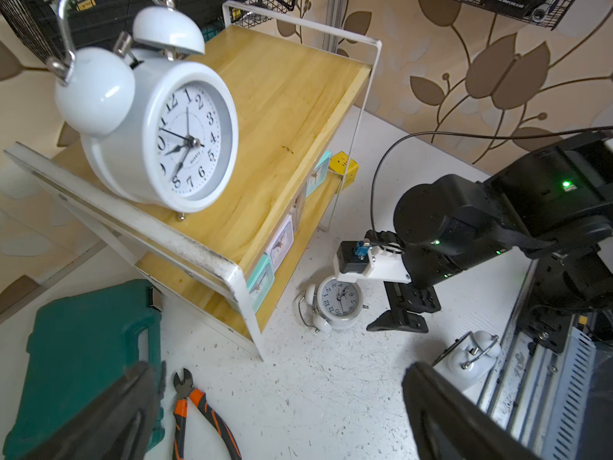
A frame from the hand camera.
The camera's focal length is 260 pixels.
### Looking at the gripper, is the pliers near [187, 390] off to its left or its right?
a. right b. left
b.

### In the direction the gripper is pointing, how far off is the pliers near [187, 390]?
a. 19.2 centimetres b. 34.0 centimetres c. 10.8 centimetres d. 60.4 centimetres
a.

